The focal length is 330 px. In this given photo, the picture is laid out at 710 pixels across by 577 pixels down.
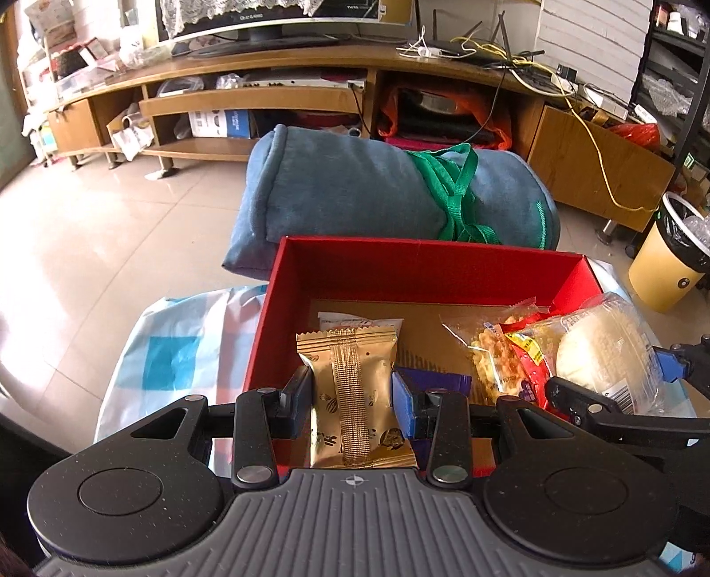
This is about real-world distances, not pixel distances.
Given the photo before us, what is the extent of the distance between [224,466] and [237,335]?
11.9 centimetres

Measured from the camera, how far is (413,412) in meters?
0.100

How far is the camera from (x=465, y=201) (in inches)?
13.07

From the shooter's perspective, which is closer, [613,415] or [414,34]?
[613,415]

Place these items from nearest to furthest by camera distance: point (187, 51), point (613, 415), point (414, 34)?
point (613, 415) < point (414, 34) < point (187, 51)

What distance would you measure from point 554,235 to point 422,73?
1.743ft

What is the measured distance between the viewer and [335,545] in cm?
4.2

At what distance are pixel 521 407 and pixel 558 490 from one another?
0.042 m

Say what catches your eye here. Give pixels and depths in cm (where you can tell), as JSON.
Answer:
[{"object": "gold snack packet", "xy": [355, 391], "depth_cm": 14.6}, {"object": "yellow bin", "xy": [670, 262]}, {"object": "wooden TV stand", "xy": [266, 76], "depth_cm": 68.2}, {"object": "rolled blue blanket", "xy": [355, 191], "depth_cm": 29.4}, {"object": "blue-and-white checked cloth", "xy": [173, 351], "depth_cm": 27.4}, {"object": "red box", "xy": [413, 266], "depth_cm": 28.5}]

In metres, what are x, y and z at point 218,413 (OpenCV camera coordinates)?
(-0.043, 0.035, 0.093)

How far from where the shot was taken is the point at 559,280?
0.939 ft

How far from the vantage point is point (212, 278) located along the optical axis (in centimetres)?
68.9

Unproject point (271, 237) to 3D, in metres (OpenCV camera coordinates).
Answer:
(-0.073, -0.055, 0.278)

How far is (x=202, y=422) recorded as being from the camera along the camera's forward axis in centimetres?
8.3

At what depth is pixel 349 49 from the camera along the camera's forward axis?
0.669 m

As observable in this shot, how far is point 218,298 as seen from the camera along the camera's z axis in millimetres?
312

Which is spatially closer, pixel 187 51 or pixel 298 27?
pixel 298 27

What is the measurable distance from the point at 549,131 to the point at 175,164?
46.09 inches
